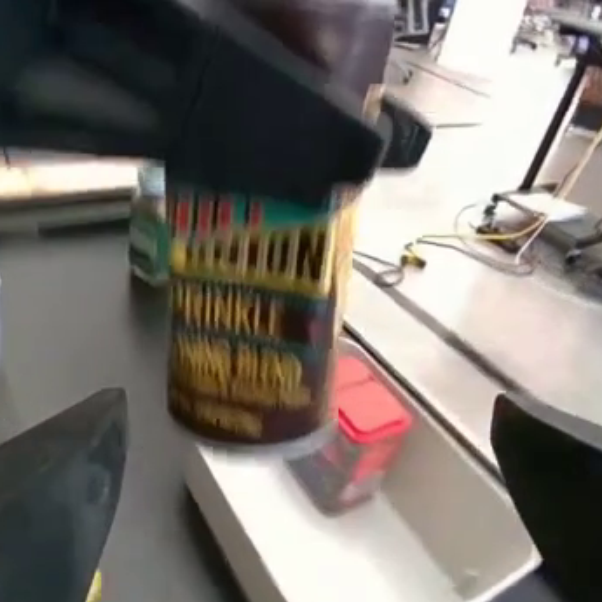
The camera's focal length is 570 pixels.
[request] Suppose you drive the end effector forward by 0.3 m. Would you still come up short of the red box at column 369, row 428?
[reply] No
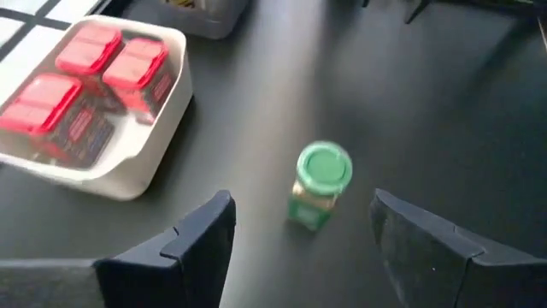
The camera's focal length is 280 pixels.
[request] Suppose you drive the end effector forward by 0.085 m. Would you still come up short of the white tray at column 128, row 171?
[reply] Yes
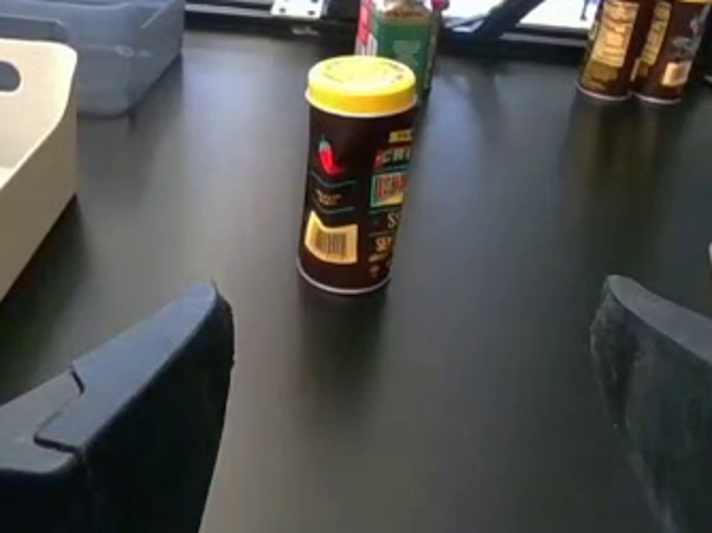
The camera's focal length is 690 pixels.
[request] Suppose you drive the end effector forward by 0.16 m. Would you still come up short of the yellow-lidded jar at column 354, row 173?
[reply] Yes
